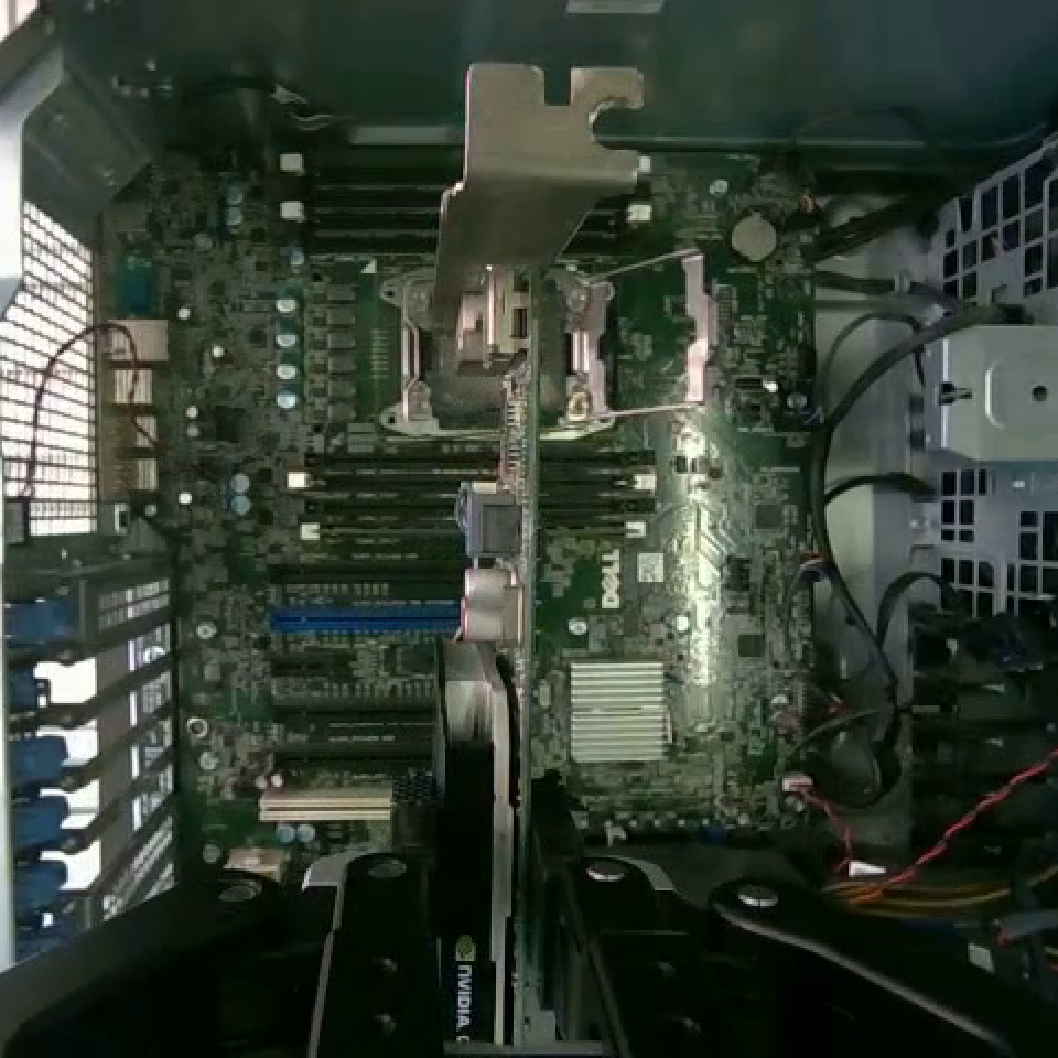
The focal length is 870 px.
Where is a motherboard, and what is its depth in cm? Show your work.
Location: (303, 494)
Opposite edges: (157, 521), (801, 487)
Apparent size = sqrt((801 - 157)**2 + (521 - 487)**2) = 645 px
Physical size ~ 28.7 cm
Distance from the camera = focal length * physical size / apparent size = 870 * 28.7 / 645 = 38.7 cm
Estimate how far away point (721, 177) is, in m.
0.382
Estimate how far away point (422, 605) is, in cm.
38.3
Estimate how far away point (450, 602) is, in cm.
38.3
